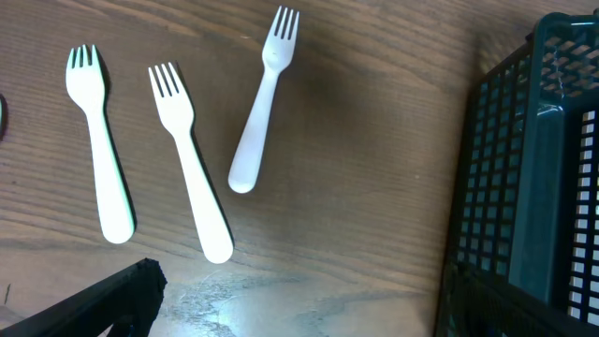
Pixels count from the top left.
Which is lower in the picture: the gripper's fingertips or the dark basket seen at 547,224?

the gripper's fingertips

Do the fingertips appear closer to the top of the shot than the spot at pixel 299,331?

yes

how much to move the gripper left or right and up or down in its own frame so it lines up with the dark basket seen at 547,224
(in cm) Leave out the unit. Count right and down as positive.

(23, 10)

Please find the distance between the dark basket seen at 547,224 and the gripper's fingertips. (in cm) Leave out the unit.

29

